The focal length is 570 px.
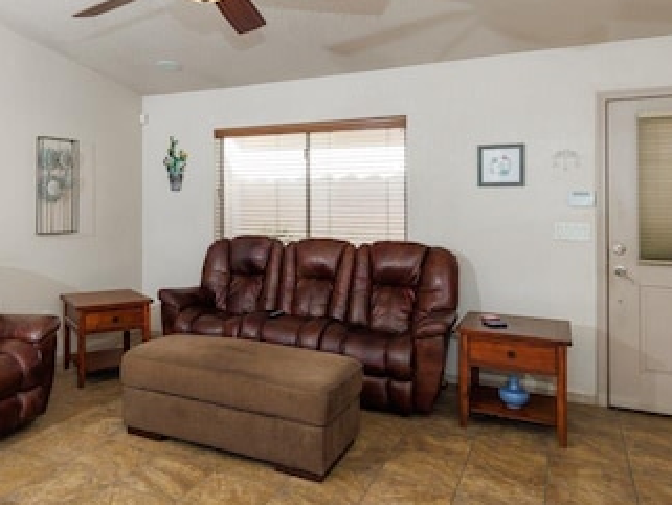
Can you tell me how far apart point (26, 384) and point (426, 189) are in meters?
3.24

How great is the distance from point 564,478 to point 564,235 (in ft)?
5.83

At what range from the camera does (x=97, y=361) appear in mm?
4395

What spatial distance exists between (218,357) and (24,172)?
2356 millimetres

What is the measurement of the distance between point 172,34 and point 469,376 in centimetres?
310

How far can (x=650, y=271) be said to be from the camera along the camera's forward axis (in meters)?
4.21

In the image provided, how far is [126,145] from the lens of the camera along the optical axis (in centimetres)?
525

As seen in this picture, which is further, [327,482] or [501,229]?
[501,229]

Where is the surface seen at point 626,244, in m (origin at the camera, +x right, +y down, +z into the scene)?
(1.89, -0.07, 4.25)

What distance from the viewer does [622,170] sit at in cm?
424

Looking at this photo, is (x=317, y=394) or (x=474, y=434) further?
(x=474, y=434)

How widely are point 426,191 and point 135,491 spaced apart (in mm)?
3097

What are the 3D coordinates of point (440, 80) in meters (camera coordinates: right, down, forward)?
(0.77, -1.35, 4.60)

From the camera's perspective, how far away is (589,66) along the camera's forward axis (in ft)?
13.9

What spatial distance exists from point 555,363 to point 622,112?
1.83 meters

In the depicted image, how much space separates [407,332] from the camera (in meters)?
4.17

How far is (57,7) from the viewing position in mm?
3498

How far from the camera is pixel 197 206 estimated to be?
5.39 m

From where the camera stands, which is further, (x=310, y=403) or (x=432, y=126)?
(x=432, y=126)

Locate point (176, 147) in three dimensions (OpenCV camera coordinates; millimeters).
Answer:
(-1594, -1041, 5375)

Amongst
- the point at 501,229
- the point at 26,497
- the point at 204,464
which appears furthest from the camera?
the point at 501,229

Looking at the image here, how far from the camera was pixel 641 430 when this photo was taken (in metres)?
3.97

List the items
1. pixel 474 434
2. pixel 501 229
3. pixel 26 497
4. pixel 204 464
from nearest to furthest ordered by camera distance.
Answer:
pixel 26 497 < pixel 204 464 < pixel 474 434 < pixel 501 229
